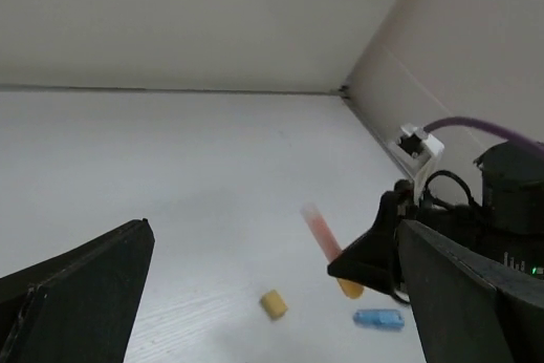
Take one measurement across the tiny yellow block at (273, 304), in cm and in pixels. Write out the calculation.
True span ≈ 3.5 cm
Edge pixels: (266, 293), (281, 316)
Apparent span = sqrt((281 - 266)^2 + (316 - 293)^2) = 27 px
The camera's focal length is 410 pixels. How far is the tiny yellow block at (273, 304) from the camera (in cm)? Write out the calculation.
Distance from the camera = focal length * true span / apparent span = 410 * 3.5 / 27 = 53.1 cm
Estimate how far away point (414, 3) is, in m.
0.912
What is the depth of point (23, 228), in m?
0.459
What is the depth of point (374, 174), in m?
0.867
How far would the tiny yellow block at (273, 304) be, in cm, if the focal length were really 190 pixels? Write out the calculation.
Distance from the camera = focal length * true span / apparent span = 190 * 3.5 / 27 = 24.6 cm
